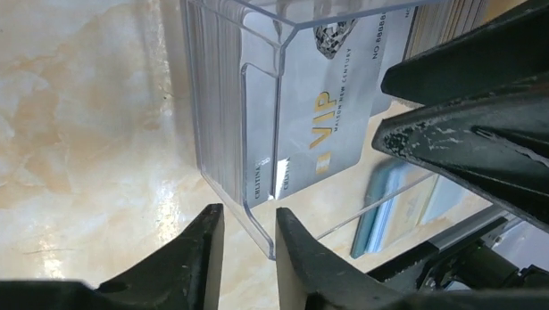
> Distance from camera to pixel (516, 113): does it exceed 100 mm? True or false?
true
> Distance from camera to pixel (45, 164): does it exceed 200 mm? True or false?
false
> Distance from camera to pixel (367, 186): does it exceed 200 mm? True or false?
true
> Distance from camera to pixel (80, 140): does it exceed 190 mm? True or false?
false
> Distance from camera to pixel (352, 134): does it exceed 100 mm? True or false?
true
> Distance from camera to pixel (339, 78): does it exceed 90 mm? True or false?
true
